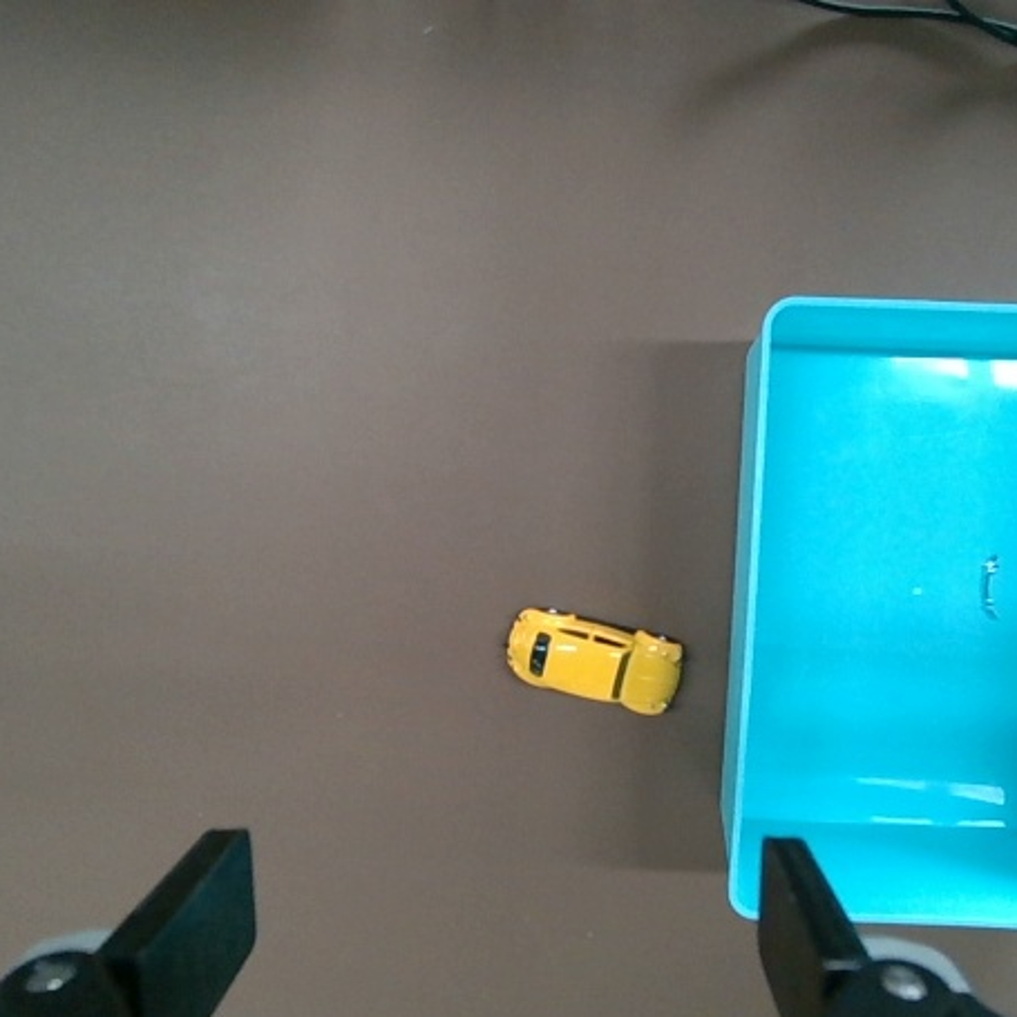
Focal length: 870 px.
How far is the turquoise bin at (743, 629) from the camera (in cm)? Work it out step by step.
Actual size ≈ 31.3 cm
Edges: (972, 925), (1007, 305)
Size in pixels = √((1007 - 972)² + (925 - 305)²) = 621 px
Distance = focal length × actual size / size in pixels = 870 × 31.3 / 621 = 43.9 cm
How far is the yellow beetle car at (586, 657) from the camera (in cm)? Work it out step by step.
Actual size ≈ 10.6 cm
Edges: (508, 637), (678, 682)
Size in pixels = √((678 - 508)² + (682 - 637)²) = 176 px
Distance = focal length × actual size / size in pixels = 870 × 10.6 / 176 = 52.4 cm
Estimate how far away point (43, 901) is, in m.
0.57
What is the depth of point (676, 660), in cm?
52.3
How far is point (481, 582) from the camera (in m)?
0.54
